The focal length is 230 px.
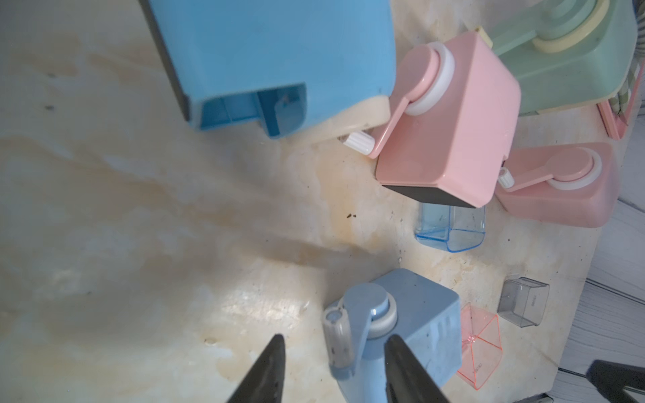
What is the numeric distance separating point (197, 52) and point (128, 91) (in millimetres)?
58

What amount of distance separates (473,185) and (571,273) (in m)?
0.552

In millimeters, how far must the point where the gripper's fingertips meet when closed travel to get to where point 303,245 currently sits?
52

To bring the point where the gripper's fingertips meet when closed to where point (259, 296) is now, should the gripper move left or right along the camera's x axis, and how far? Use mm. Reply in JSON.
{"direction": "left", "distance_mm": 39}

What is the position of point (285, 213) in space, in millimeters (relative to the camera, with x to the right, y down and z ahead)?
(-25, 0, 123)

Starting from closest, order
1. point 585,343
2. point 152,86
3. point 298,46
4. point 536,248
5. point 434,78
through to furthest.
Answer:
point 298,46 → point 152,86 → point 434,78 → point 536,248 → point 585,343

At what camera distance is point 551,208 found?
20.4cm

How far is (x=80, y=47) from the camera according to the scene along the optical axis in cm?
7.7

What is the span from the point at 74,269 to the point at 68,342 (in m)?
0.027

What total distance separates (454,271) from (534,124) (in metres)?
0.195

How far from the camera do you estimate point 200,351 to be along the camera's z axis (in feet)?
0.366

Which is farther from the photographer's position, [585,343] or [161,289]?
[585,343]

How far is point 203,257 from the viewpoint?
0.347 feet

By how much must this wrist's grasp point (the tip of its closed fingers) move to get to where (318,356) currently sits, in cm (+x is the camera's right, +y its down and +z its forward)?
(-0.8, 3.9, 5.6)

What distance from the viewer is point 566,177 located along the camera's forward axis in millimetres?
184

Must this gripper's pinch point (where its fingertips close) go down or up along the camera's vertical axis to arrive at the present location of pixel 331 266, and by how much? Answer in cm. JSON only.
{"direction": "up", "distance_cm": 1.9}

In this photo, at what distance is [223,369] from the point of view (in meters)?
0.119

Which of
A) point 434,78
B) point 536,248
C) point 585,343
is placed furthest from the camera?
point 585,343

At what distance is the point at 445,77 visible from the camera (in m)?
0.113

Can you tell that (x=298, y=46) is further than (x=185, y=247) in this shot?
No

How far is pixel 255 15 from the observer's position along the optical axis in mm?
53

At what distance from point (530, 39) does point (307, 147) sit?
0.547ft

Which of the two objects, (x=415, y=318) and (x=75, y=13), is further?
(x=415, y=318)

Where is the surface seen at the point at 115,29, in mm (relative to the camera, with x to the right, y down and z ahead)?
(-76, -62, 80)

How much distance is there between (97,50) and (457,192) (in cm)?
15.9

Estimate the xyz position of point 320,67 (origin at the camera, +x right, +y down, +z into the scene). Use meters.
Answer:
(-0.003, -0.039, 0.065)

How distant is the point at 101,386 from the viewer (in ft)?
0.306
